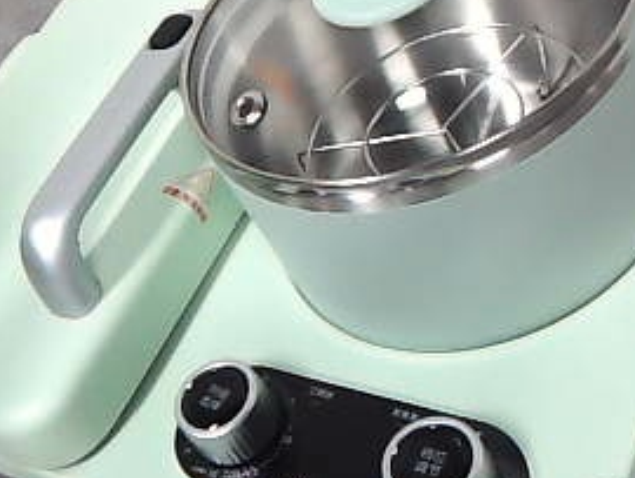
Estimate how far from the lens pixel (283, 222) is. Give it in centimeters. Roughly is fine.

35 cm

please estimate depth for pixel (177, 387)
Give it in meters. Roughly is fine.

0.40 m

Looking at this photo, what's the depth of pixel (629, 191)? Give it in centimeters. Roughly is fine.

35 cm

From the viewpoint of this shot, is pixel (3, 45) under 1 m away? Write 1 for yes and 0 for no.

1

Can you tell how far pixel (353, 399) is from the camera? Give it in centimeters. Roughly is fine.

37 cm

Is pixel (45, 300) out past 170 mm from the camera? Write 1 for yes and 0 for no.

1

